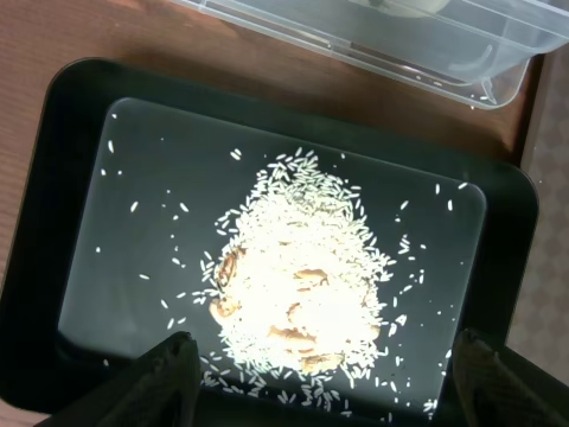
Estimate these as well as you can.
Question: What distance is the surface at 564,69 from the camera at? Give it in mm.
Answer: Maybe 235 mm.

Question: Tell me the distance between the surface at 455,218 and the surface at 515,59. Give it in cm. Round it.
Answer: That's roughly 10 cm.

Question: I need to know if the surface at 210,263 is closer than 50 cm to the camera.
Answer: Yep.

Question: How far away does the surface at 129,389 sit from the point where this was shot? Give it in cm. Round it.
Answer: Close to 7 cm.

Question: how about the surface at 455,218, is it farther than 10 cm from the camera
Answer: Yep.

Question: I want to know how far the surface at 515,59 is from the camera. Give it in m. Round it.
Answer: 0.20 m.

